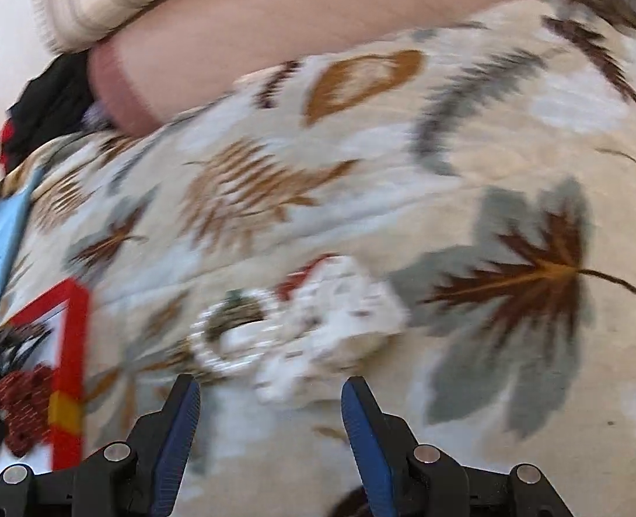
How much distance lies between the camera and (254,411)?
0.607 ft

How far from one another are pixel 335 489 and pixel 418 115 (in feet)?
0.91

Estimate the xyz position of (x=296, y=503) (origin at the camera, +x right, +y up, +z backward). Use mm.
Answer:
(-7, -120, -146)

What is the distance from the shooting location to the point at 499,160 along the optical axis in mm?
225

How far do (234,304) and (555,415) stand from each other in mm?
199

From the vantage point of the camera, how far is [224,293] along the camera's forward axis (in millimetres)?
241

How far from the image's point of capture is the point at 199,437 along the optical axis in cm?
18.4

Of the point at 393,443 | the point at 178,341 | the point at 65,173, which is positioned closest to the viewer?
the point at 393,443

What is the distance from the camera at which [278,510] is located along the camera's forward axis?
146 millimetres

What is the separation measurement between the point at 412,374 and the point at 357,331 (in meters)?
0.04

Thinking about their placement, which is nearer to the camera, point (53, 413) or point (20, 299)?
point (53, 413)

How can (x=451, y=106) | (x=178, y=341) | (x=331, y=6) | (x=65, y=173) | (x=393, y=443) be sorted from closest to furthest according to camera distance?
(x=393, y=443) < (x=178, y=341) < (x=451, y=106) < (x=331, y=6) < (x=65, y=173)

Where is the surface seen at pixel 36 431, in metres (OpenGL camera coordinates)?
(-0.215, -0.132, -0.189)

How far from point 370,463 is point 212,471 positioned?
0.13 m

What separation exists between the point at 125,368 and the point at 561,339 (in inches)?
11.29

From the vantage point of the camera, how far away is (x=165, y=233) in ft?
1.00

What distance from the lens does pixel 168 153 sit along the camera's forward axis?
0.40 m

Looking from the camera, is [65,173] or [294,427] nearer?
[294,427]

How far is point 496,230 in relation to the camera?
20.0 centimetres

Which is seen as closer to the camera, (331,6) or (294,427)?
(294,427)

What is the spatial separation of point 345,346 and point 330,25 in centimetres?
44.7

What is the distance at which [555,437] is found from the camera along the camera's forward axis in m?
0.12

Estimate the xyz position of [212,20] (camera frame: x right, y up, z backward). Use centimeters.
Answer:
(-13.6, 34.7, -41.5)
